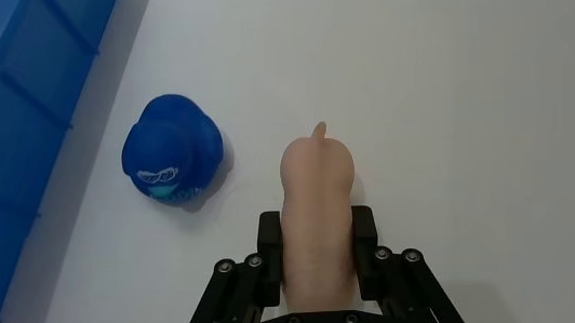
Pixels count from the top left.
Input: Is the small blue toy's width under 8cm?
Output: Yes
Input: What's the camera depth reading for the pink doll (cm)? Tell me briefly.
Output: 16.9cm or so.
Input: From the camera, how far is the small blue toy (cm)? Answer in a sentence.
Output: Its depth is about 17.6cm.
